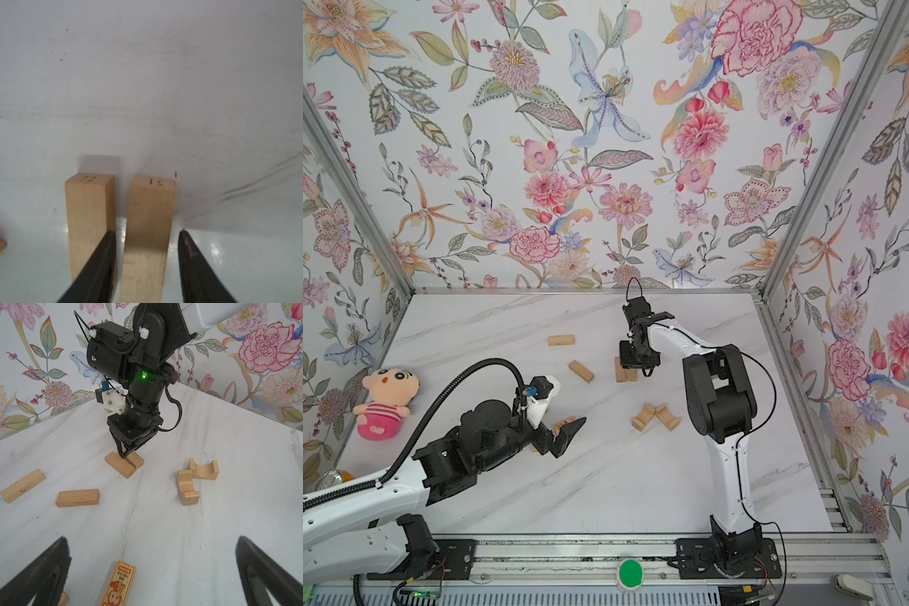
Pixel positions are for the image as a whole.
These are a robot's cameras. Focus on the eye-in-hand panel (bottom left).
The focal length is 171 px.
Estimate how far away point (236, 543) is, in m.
0.285
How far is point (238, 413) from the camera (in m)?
0.551
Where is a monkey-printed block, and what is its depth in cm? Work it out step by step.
Pixel: (120, 583)
Edges: (109, 582), (129, 590)
Size in pixels = sqrt((129 - 109)^2 + (590 - 582)^2) = 22 px
Physical size ≈ 2.9 cm
Depth = focal length * physical size / size in pixels = 171 * 2.9 / 22 = 22.5 cm
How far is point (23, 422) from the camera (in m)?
0.522
